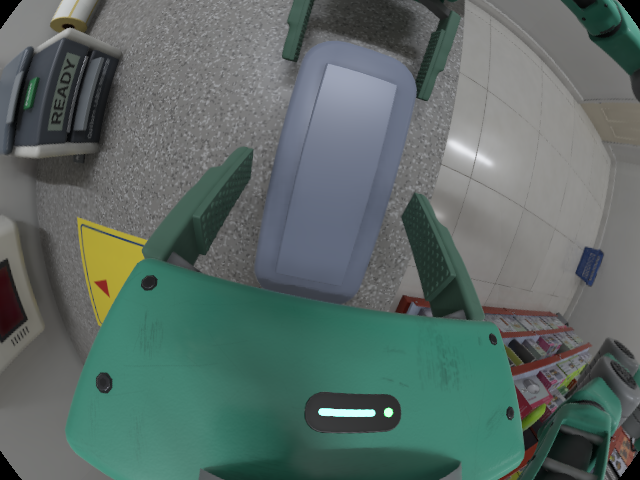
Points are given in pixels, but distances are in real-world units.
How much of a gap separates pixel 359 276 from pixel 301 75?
147 mm

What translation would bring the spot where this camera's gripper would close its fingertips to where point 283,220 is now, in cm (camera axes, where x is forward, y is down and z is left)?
(1.1, 2.3, 3.3)

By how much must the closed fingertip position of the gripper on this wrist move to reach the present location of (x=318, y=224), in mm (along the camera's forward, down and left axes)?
(10, 25, 9)

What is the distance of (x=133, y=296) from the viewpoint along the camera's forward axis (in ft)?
0.122

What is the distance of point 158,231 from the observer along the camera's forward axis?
2.59 inches

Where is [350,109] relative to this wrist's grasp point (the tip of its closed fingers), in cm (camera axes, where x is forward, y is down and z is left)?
(-1.3, -4.7, -1.1)

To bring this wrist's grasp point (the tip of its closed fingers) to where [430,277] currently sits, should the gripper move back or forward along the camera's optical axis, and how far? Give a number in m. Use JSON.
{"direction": "back", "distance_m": 0.038}

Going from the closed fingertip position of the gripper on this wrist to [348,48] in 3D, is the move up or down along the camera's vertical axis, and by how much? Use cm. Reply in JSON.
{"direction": "up", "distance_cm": 9.3}

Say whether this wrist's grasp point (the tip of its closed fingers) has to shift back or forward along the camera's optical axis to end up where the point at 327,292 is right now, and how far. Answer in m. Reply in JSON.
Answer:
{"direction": "forward", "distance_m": 0.030}

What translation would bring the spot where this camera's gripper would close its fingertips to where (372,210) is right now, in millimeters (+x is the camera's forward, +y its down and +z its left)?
(12, 16, -27)

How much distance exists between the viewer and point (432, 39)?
0.128 metres

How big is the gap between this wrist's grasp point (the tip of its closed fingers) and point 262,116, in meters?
0.108

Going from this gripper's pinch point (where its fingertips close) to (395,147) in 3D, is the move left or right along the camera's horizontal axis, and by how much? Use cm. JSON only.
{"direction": "right", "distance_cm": 4.2}

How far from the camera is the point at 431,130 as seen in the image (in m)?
0.195

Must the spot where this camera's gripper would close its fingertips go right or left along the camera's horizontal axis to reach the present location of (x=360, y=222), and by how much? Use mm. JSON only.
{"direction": "right", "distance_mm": 19}

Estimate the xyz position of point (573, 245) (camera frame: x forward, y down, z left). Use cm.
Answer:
(134.0, 5.7, -262.4)

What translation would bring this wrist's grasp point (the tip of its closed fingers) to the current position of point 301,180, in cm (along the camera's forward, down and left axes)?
(0.0, -0.2, 2.0)

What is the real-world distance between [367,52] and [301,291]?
0.180 meters

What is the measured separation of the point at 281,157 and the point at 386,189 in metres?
0.073

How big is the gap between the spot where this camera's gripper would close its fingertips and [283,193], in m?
0.033
